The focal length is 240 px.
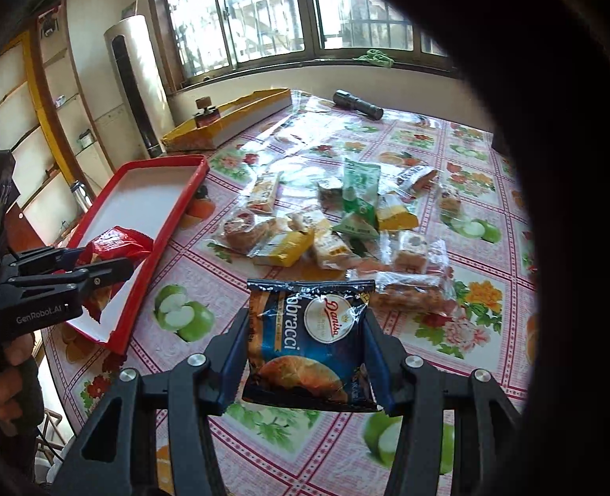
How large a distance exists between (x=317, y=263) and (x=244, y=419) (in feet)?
0.51

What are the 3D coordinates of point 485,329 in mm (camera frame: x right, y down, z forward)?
(160, 71, 162)

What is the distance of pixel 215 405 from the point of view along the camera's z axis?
0.196ft

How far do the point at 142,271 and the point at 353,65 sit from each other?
1.29m

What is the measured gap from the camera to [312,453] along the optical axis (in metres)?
0.12

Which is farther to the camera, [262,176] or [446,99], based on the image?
[446,99]

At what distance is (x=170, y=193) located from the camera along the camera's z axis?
1.041 ft

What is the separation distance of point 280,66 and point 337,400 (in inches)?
61.79

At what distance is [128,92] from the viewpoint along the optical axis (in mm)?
1216

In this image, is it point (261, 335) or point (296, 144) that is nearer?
point (261, 335)

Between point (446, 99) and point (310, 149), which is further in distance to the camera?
point (446, 99)

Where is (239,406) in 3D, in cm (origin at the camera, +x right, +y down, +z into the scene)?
(-5.0, 12.0, 15.2)

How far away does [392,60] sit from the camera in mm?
896

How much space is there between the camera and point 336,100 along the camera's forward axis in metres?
0.58

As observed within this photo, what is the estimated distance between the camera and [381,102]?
1.05 meters

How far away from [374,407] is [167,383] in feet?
0.28

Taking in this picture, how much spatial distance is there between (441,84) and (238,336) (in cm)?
130.0

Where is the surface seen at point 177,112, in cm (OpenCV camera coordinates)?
(-113.0, -121.5, 169.8)

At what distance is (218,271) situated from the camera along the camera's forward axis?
0.25 m

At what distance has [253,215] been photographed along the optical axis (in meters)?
0.27

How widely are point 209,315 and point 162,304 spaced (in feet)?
0.21

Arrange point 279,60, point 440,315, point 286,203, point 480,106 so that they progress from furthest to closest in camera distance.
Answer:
point 279,60 → point 480,106 → point 286,203 → point 440,315

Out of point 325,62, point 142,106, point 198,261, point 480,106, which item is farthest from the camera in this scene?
point 142,106
